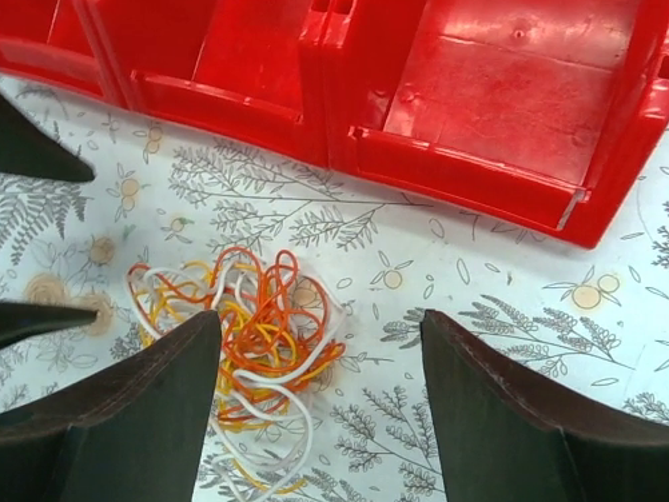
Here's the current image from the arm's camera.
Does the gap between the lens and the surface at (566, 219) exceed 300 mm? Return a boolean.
false

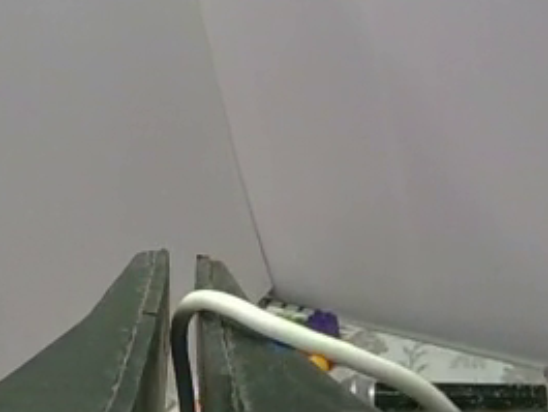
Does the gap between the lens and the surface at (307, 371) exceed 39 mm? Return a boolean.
true

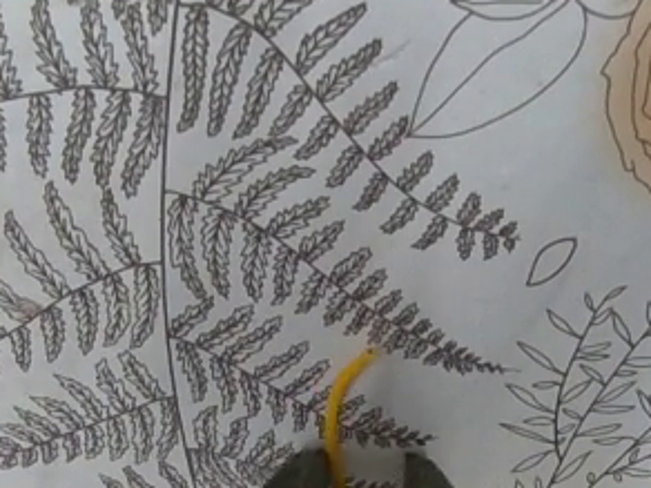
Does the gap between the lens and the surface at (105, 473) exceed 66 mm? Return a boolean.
true

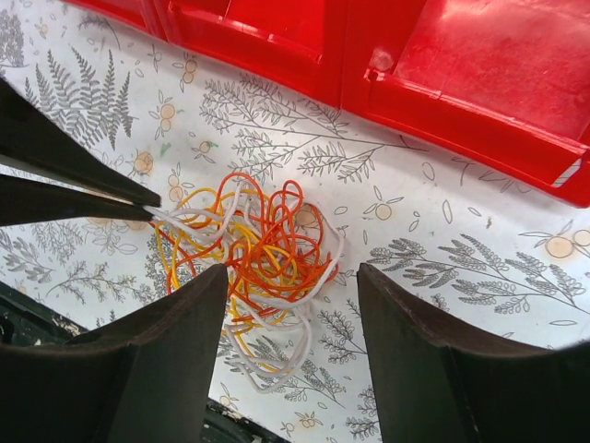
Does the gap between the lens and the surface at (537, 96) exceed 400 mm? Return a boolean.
false

